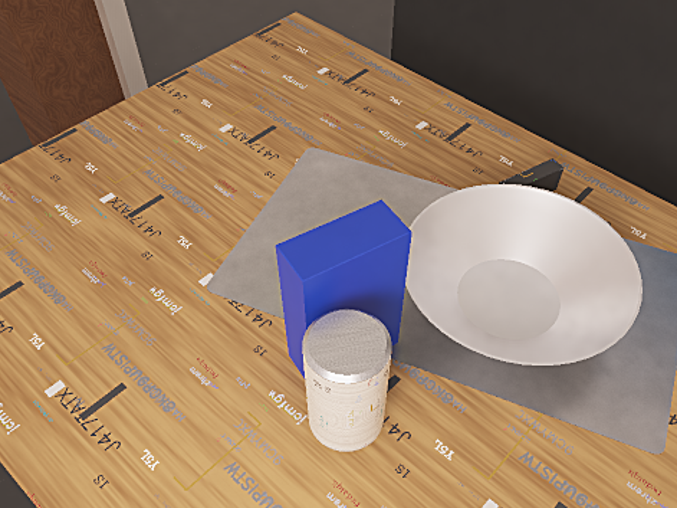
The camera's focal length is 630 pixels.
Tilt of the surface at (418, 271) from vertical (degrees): 48
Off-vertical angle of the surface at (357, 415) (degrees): 0
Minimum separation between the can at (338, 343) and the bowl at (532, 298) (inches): 2.6
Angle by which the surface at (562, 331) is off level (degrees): 39
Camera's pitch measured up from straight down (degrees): 42
